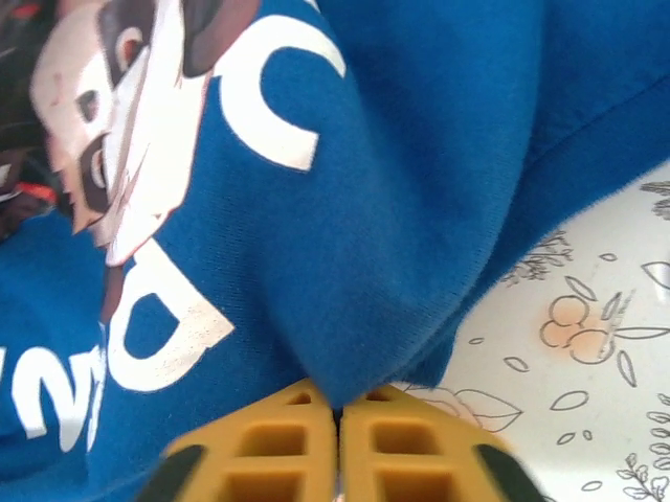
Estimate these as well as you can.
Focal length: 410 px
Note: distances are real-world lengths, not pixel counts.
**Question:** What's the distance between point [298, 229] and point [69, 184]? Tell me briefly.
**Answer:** approx 8.2 cm

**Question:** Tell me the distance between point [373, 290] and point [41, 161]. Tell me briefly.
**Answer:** Best guess: 10.9 cm.

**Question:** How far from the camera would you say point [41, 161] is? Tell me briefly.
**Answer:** Looks like 12.0 cm.

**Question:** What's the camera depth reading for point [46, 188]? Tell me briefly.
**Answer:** About 12.1 cm from the camera.

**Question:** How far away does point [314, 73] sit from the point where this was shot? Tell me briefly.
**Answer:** About 7.9 cm from the camera.

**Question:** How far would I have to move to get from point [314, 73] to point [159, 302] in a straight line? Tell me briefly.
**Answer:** Roughly 5.5 cm.

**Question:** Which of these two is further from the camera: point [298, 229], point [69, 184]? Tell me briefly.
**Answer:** Farther: point [69, 184]

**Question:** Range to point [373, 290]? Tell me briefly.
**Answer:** Depth: 7.5 cm.

